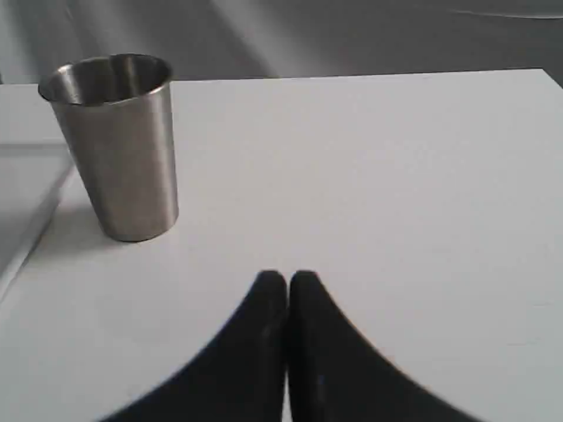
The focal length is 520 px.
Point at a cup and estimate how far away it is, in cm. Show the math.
Location: (106, 92)
Opposite edges: (94, 57), (172, 225)
Size in the image = √((172 − 94)² + (225 − 57)²) = 185 px
True size ≈ 13.6 cm
Distance from the camera = focal length × true size / size in the image = 520 × 13.6 / 185 = 38.2 cm
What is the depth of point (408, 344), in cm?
32.2
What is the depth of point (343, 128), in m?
0.558
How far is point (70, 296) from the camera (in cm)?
35.4
